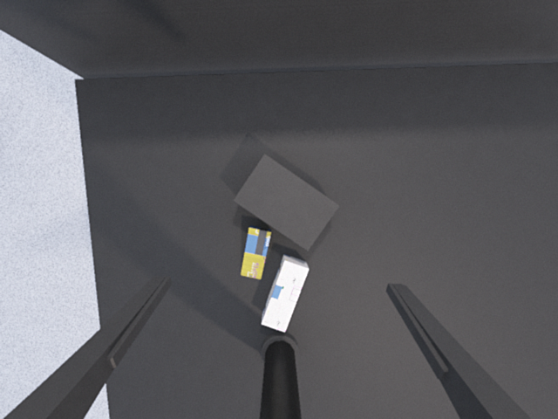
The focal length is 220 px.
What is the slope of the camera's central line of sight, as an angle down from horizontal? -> 86°.
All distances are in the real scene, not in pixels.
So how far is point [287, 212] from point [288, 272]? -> 13.3 cm.
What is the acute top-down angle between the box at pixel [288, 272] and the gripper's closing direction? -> 72°.
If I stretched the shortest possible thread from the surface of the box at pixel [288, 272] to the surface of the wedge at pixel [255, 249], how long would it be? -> 3.2 cm.
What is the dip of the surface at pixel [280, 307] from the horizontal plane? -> 0°.
